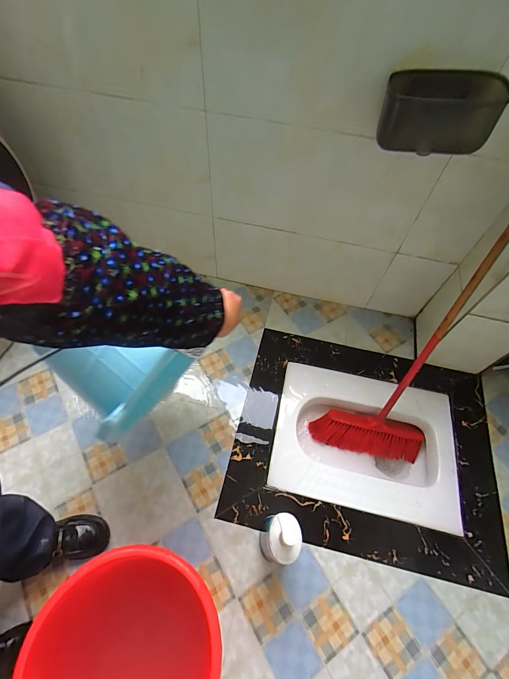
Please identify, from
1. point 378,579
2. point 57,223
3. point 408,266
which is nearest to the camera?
point 57,223

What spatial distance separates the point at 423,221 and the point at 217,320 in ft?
2.47

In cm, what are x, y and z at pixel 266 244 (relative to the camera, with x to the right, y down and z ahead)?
(4.0, -32.4, 109.7)

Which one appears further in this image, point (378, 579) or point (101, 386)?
point (378, 579)

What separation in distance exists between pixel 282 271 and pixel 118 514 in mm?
929

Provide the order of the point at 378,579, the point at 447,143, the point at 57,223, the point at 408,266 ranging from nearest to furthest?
the point at 57,223 < the point at 447,143 < the point at 378,579 < the point at 408,266

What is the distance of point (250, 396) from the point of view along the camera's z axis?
101.5cm

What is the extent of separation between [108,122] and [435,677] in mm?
1581

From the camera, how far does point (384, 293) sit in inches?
44.83

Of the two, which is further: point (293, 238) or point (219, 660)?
point (293, 238)

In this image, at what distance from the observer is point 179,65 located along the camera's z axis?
0.76 metres

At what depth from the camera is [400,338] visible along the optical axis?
114.7 centimetres

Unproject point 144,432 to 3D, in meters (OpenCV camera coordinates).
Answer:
(-0.330, 0.279, 0.919)

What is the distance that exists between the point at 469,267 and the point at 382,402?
48.2cm

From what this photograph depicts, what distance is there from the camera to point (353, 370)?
108.8 cm

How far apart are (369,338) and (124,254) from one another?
1.02m

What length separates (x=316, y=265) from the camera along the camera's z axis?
1117 millimetres

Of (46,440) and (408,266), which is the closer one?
(46,440)

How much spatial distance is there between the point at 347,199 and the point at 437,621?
1098 mm

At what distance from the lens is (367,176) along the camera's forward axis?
2.734ft

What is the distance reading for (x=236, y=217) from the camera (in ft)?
3.37

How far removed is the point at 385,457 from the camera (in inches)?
41.48

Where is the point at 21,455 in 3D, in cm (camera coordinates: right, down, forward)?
(-66.3, 33.4, 87.0)
